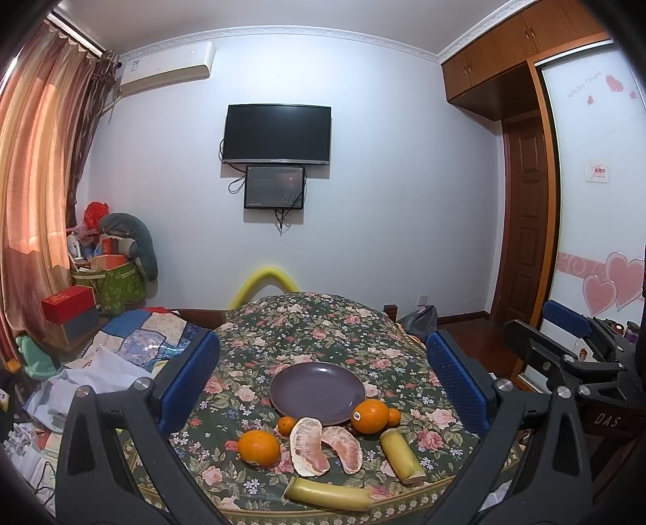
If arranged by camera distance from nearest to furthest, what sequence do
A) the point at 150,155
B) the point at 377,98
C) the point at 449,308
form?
the point at 150,155 → the point at 377,98 → the point at 449,308

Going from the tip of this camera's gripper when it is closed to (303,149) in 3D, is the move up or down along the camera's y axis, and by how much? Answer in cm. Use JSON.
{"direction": "up", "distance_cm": 77.4}

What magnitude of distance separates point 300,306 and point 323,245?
922mm

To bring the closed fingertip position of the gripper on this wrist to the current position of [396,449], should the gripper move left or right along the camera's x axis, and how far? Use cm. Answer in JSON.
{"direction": "right", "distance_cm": 11.1}

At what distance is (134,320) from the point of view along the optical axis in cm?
88.0

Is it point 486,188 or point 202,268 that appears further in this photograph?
point 486,188

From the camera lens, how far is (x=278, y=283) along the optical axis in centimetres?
173.4

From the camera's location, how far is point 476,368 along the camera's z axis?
81mm

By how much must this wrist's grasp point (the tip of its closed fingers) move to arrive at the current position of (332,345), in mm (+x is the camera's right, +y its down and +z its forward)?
(25, 206, 546)

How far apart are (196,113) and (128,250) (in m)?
1.093

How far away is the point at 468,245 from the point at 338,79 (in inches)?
70.27

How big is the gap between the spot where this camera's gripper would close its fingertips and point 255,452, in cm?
28.1

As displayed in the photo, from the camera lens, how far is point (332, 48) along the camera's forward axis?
1.456 meters

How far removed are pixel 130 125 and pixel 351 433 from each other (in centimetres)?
232.0

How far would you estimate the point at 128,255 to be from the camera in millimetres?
1327

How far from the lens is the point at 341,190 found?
170.3 centimetres

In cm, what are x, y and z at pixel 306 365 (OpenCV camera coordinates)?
(-3.9, 24.2, 53.9)

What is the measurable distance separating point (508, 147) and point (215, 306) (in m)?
2.934

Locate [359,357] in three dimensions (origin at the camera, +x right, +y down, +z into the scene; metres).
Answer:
(0.096, 0.261, 0.630)

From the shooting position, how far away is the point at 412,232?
1.856 meters

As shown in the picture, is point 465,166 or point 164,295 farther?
point 465,166

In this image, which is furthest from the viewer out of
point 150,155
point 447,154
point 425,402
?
point 447,154

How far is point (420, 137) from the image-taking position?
1713mm

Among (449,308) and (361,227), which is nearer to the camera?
(361,227)

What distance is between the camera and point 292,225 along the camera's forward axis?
66.76 inches

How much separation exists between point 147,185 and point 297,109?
122.2 centimetres

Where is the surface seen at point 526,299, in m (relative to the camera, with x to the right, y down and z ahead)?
(1.787, 0.339, 1.631)
